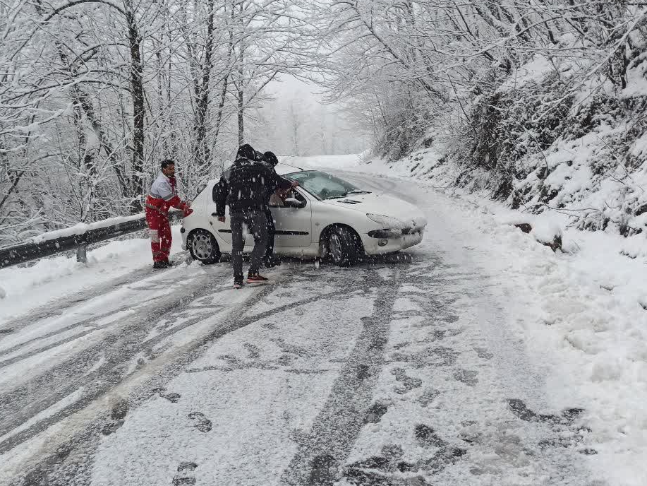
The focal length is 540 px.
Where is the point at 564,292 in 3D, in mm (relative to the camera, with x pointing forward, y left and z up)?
(5451, -2305, -481)

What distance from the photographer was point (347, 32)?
16923 mm

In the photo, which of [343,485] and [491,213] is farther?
[491,213]

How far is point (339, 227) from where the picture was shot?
7428 millimetres

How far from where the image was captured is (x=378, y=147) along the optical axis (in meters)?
42.5

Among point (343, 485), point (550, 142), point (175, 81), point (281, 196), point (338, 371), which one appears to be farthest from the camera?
point (175, 81)

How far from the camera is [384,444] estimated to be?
116 inches

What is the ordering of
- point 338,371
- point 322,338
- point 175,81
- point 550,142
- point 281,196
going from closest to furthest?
point 338,371, point 322,338, point 281,196, point 550,142, point 175,81

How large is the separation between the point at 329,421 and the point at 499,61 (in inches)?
326

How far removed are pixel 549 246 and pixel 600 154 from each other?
97.8 inches

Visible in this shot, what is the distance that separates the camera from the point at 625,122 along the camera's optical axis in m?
9.09

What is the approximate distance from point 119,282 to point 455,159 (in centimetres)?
1624

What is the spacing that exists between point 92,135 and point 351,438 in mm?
12177

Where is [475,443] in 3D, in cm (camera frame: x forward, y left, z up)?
(297, -80, -107)

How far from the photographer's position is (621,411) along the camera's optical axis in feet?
10.6

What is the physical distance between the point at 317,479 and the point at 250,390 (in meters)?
1.14

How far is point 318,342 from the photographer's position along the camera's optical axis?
181 inches

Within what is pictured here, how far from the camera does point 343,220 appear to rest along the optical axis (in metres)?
7.33

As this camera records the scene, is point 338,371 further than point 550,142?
No

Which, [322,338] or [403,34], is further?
[403,34]

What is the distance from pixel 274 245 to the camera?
782 cm

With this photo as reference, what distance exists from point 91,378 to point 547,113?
10.6 m

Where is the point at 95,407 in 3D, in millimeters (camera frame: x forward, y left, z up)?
(3444, 1500, -1086)
